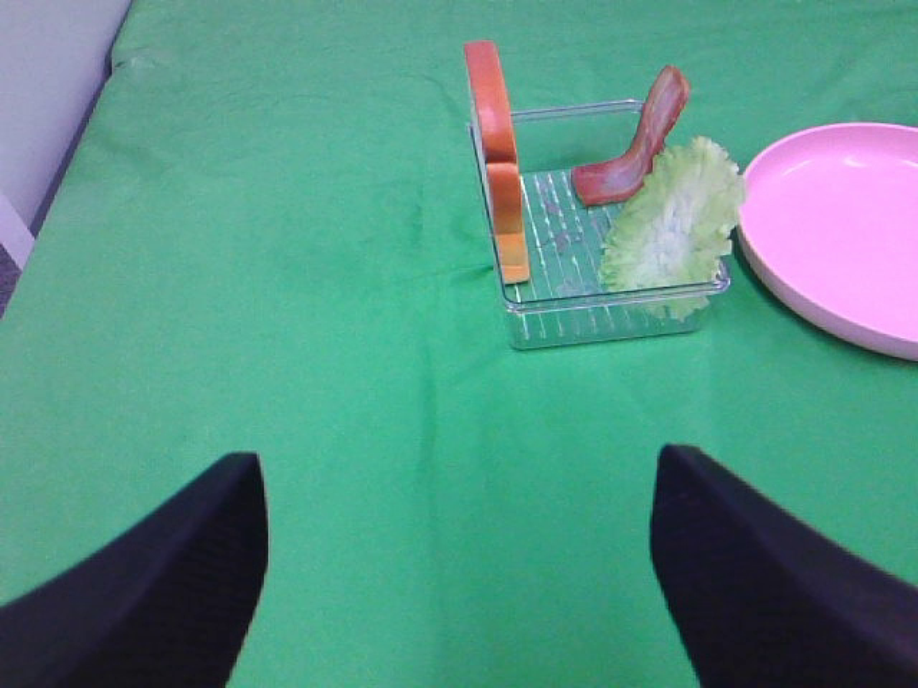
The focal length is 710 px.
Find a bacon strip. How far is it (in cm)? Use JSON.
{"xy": [613, 179], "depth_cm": 54.2}
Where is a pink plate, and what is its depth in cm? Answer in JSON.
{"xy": [829, 208], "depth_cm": 50.6}
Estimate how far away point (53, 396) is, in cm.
43.8
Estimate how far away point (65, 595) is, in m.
0.08
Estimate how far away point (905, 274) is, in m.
0.47
